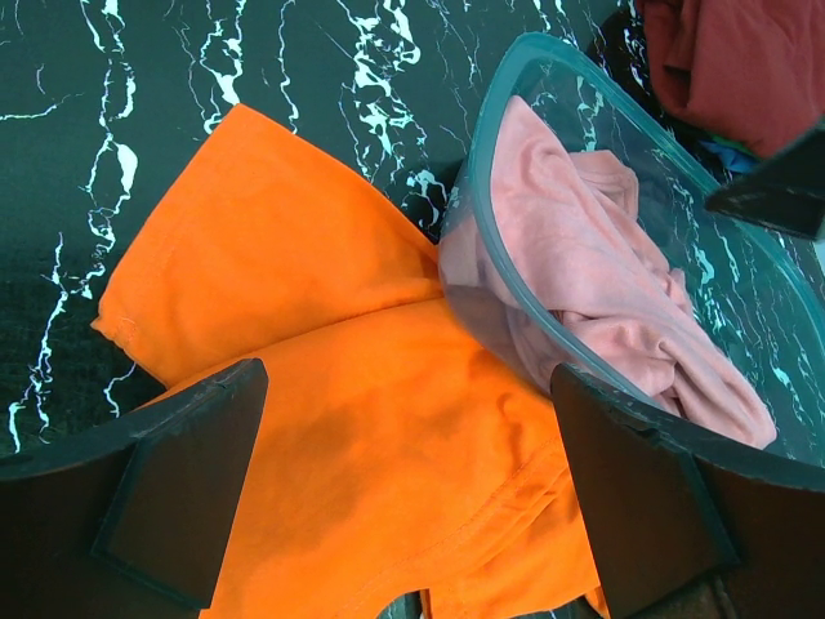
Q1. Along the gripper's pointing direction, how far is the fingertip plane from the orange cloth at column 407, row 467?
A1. 1.9 cm

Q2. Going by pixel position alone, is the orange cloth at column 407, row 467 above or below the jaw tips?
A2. below

